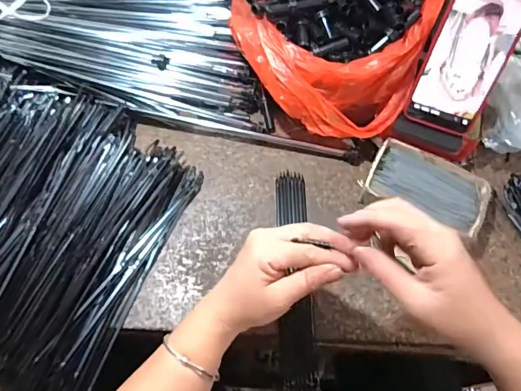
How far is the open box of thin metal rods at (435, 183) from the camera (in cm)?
48.7
